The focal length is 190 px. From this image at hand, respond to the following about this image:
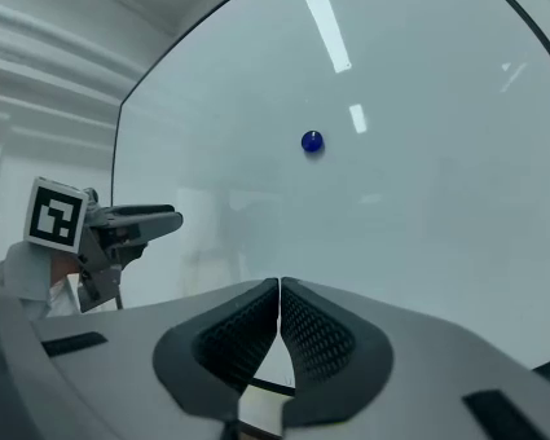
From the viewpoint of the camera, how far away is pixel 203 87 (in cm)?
35.4

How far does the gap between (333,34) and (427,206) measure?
0.284 meters

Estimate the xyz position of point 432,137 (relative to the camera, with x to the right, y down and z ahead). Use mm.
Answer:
(178, -84, 170)

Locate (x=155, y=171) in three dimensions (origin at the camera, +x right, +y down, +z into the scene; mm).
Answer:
(-305, -113, 447)

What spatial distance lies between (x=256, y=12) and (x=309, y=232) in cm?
47.1

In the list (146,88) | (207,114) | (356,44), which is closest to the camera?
(356,44)

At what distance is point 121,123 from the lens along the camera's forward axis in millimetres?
649

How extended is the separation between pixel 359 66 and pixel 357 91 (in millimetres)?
41

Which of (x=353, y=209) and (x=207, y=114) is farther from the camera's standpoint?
(x=207, y=114)

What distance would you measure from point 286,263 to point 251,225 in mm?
76

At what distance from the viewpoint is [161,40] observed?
129.1cm

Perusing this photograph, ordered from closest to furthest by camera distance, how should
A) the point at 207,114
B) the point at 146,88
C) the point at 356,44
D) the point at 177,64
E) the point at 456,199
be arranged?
the point at 456,199 → the point at 356,44 → the point at 207,114 → the point at 177,64 → the point at 146,88

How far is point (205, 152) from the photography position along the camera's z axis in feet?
1.137

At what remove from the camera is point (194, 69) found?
1.233 ft

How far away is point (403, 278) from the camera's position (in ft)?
0.647

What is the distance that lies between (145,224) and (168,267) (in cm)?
23.5

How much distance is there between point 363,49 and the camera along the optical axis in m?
0.194

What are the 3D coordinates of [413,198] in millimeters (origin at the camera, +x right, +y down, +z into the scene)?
(151, -18, 188)

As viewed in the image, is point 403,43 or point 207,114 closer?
point 403,43

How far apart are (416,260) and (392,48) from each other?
10.74 inches

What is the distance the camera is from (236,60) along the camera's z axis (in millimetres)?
307

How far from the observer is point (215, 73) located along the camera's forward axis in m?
0.336

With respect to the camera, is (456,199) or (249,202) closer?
(456,199)
